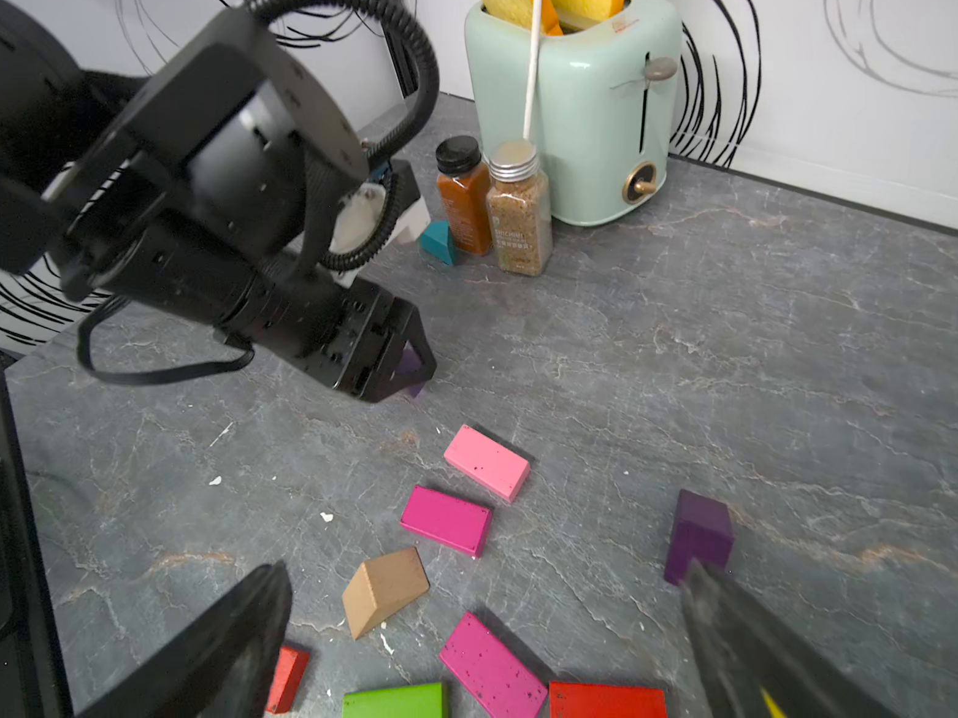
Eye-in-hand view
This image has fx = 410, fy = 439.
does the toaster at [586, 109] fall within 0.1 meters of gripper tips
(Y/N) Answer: N
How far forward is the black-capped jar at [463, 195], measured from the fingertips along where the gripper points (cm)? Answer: about 35.4 centimeters
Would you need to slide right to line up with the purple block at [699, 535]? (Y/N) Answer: Y
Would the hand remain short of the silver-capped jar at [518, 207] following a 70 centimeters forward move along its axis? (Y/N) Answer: N
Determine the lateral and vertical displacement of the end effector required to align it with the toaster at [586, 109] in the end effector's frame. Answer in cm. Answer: 8.0 centimeters right, 10.1 centimeters up
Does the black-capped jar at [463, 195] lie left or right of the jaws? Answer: left
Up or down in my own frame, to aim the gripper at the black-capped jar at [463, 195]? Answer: up
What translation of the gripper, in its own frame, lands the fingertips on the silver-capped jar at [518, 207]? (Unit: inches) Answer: 1.0 inches right, 1.2 inches up, 12.3 inches forward
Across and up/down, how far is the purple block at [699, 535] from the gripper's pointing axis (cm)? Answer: 12.5 centimeters right, 11.4 centimeters down
